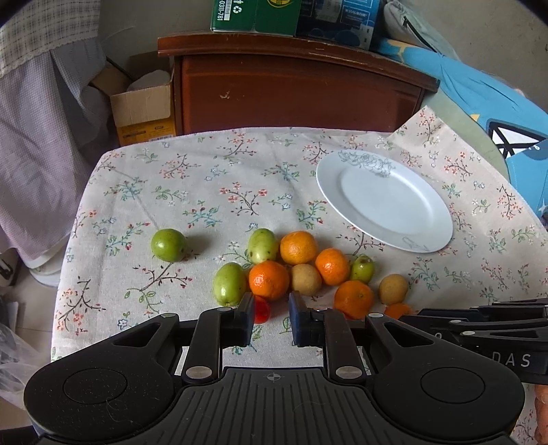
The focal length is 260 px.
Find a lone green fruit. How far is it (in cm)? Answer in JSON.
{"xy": [169, 245], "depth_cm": 20.1}
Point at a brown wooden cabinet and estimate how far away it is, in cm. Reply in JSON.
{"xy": [291, 89], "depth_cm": 34.3}
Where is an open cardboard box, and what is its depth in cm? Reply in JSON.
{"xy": [144, 110], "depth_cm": 40.1}
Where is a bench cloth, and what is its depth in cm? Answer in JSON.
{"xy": [206, 178], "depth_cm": 30.3}
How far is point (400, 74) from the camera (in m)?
0.33
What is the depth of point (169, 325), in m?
0.09
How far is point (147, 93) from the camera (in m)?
0.38
